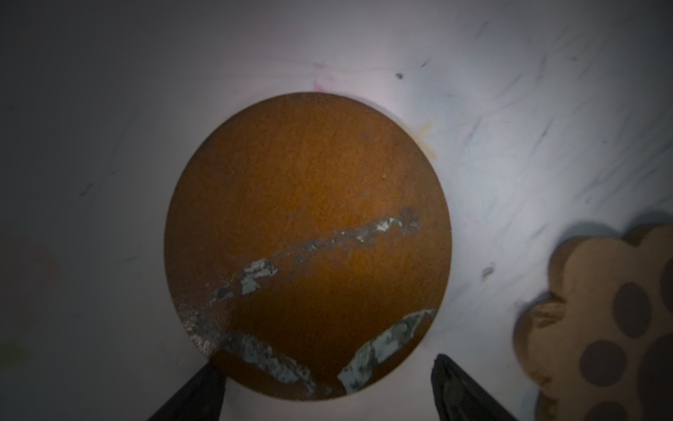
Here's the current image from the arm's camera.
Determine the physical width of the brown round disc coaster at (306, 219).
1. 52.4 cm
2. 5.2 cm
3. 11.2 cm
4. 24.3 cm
3
